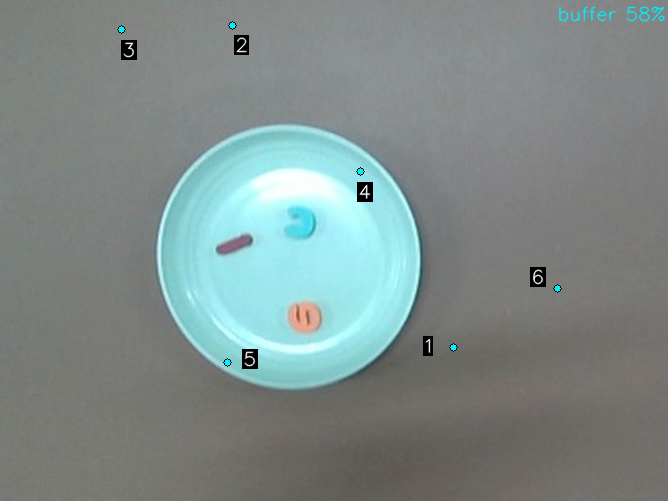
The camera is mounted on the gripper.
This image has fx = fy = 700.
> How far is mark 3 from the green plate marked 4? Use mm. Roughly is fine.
209
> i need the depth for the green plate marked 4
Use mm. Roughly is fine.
533
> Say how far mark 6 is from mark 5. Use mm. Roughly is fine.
265
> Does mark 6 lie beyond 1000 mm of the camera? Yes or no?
No
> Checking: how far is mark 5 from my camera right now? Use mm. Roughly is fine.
548
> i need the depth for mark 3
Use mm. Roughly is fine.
560
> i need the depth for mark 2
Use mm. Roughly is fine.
550
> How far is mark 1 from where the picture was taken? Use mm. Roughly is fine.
547
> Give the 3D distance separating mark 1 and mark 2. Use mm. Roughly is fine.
299
